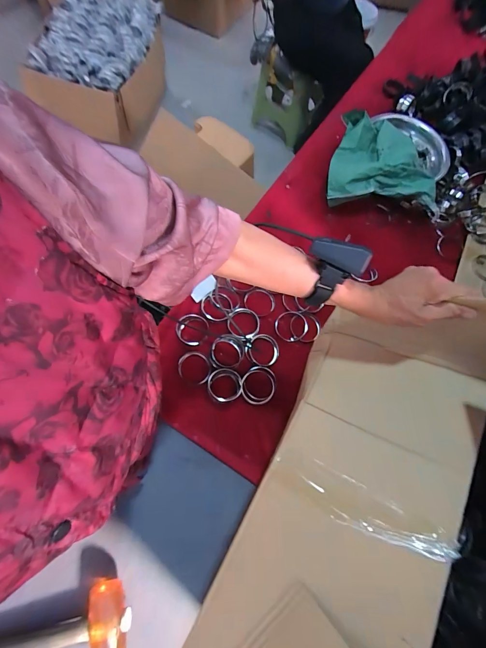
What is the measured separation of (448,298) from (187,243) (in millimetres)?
326

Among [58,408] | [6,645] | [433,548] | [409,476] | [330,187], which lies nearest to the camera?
[58,408]

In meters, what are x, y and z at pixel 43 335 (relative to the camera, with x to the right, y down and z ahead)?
(-0.114, 0.007, 0.180)

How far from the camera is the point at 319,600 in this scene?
359 mm

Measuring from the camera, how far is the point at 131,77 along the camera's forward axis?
151.9 cm

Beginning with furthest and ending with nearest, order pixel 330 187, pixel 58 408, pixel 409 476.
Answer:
pixel 330 187
pixel 409 476
pixel 58 408

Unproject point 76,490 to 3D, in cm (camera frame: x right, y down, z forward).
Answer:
(-12.6, 12.7, 24.0)

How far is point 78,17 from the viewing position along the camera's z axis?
58.21 inches

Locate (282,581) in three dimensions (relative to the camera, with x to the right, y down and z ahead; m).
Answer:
(0.048, 0.308, 0.378)

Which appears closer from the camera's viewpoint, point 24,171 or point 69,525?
point 24,171

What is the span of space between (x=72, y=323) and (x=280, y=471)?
0.358 metres

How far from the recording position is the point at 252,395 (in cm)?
67.9

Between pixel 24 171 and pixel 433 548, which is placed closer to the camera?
pixel 24 171

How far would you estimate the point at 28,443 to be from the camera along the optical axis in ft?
0.659

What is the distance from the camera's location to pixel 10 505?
189 millimetres

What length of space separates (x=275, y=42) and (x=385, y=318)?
1.768 m

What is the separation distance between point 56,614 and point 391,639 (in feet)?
1.797

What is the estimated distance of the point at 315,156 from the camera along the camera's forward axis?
0.877m

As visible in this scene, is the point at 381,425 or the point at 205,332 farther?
the point at 205,332

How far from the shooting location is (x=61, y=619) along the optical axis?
1.770 ft

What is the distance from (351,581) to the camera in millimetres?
360

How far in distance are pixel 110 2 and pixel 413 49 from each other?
4.985 ft

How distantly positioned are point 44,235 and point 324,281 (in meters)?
0.310
